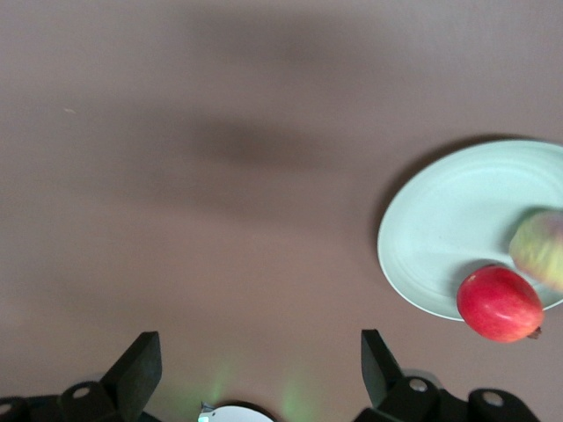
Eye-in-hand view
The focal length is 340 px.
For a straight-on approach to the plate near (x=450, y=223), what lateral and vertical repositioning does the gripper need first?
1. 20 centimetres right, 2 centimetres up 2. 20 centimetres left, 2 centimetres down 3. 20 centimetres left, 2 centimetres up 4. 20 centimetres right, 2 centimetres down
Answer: 1. 20 centimetres right, 2 centimetres up
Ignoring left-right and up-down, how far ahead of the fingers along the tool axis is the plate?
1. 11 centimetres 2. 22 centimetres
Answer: 2. 22 centimetres
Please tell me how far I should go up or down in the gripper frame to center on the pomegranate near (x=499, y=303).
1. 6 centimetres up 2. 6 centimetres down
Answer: 2. 6 centimetres down
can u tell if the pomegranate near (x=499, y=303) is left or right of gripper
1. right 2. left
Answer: 1. right
